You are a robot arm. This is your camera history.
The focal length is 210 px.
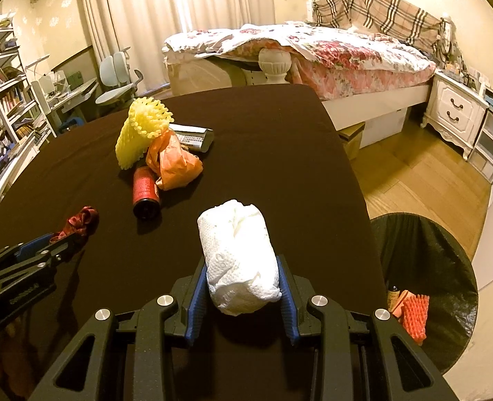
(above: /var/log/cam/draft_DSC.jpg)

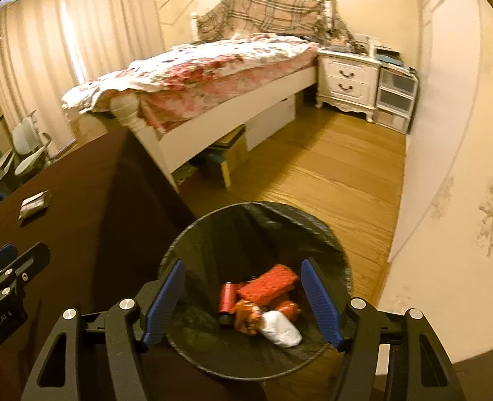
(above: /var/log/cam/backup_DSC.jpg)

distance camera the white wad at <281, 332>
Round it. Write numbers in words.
ten inches
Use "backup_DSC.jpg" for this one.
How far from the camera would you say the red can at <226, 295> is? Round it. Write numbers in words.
twelve inches
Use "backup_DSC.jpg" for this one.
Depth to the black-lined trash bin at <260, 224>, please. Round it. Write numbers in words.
thirteen inches
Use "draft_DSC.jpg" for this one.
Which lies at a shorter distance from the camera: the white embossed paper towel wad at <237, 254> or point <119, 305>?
the white embossed paper towel wad at <237, 254>
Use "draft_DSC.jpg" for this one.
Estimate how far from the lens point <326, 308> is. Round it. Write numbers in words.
three inches
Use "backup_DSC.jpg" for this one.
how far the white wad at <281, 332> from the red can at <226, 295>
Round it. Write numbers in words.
four inches
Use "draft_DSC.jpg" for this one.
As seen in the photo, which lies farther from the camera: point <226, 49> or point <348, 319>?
point <226, 49>
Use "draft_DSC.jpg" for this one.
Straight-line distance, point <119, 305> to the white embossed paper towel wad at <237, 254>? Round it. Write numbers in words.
four inches
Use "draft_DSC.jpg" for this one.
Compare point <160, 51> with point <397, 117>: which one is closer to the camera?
point <397, 117>
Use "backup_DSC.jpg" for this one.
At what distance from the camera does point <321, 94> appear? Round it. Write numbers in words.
sixty-two inches
